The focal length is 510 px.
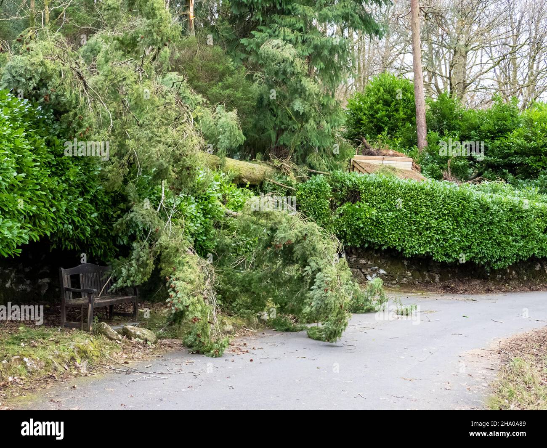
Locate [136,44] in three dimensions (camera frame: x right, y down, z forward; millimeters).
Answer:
(-2196, -2872, 8148)

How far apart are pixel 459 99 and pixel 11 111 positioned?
22.1m

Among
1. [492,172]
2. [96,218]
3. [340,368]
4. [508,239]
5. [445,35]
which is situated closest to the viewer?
[340,368]

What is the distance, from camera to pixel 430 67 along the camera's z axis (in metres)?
28.8

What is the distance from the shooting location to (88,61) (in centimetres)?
959

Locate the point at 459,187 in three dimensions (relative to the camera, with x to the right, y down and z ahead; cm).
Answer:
(564, -111, 1545)

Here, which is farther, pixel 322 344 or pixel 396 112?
pixel 396 112

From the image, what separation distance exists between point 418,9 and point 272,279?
57.4 ft

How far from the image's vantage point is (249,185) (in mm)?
14219

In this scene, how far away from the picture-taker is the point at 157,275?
9.52 metres

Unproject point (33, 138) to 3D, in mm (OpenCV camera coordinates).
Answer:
(-3242, -1153, 6883)

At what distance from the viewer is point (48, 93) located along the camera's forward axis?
7.17 meters

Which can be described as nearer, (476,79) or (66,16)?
(66,16)

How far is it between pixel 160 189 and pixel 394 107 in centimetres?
1721

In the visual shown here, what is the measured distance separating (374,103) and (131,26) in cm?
1697

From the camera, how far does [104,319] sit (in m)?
8.75

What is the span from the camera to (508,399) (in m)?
5.62

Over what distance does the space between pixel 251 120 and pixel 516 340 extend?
924 cm

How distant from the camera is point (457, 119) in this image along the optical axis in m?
23.3

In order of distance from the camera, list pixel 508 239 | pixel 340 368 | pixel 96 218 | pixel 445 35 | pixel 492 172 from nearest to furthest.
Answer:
pixel 340 368, pixel 96 218, pixel 508 239, pixel 492 172, pixel 445 35

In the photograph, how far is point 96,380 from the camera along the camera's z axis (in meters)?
5.90

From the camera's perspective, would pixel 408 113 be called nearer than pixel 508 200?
No

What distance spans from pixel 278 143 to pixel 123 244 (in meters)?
7.99
